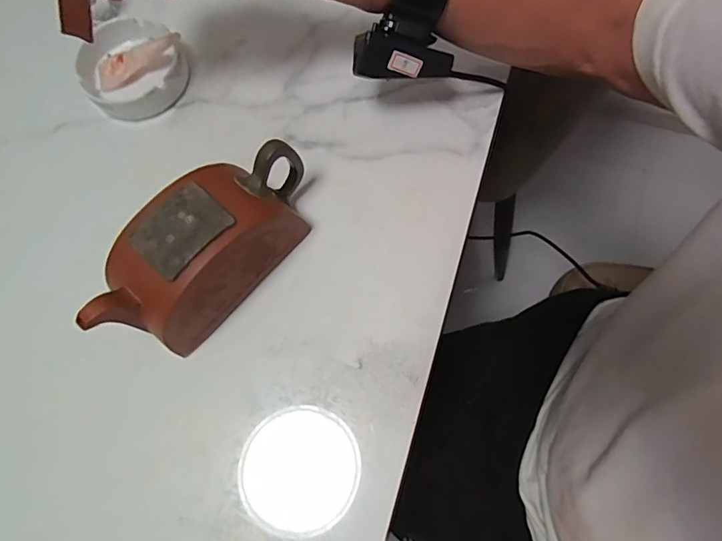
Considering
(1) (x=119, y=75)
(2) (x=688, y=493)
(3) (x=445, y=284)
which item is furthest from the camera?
(1) (x=119, y=75)

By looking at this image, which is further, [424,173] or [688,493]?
[424,173]

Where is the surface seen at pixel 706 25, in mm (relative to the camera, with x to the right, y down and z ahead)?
(177, -125, 237)

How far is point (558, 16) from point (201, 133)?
0.288 metres

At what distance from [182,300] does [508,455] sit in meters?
0.409

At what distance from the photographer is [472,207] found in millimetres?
378

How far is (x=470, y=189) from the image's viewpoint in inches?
15.01

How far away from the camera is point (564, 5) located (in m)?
0.298

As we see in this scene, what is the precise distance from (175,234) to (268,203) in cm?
6.4

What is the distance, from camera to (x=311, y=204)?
38.5 cm

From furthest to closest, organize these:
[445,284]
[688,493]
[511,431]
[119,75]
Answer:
[511,431] > [119,75] > [445,284] > [688,493]

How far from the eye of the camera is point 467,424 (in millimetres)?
547

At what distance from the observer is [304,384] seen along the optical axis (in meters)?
0.343

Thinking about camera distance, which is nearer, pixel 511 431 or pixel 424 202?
pixel 424 202

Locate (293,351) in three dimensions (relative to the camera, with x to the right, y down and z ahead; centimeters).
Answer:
(-5.0, 6.0, 35.1)

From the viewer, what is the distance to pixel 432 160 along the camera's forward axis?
0.394 meters

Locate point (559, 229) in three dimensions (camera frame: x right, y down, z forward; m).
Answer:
(0.483, -0.101, 1.141)

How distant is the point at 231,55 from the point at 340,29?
0.103m

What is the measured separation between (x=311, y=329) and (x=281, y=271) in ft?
0.168

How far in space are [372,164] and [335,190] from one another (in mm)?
38

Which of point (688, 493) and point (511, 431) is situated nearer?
point (688, 493)

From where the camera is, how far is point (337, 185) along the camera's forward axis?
0.390 meters

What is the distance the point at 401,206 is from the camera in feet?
1.253
